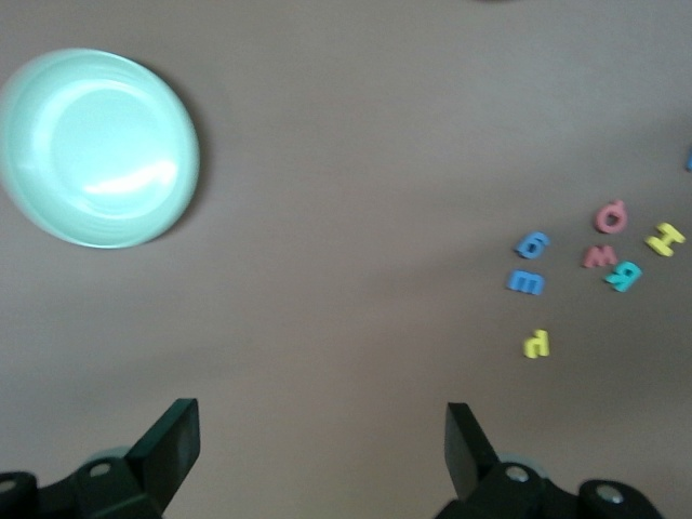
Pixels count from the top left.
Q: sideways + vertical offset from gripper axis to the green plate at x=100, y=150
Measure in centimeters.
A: left 26.0 centimetres, up 15.9 centimetres
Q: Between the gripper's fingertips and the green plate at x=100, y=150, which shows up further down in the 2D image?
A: the gripper's fingertips
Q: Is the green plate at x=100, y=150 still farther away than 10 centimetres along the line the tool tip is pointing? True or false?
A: true
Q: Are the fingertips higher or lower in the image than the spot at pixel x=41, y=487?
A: higher
